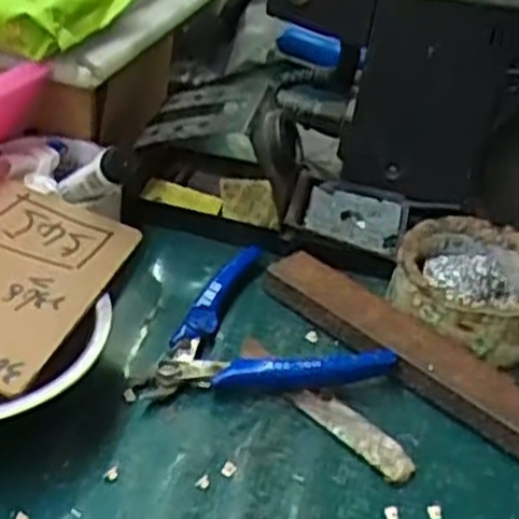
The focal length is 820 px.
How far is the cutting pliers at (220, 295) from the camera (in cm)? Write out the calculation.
Edges: (156, 364), (397, 362)
Actual size across the line of sight ≈ 11.9 cm
Apparent size = √((397 - 156)² + (364 - 362)²) = 241 px
Depth = focal length × actual size / apparent size = 820 × 11.9 / 241 = 40.5 cm
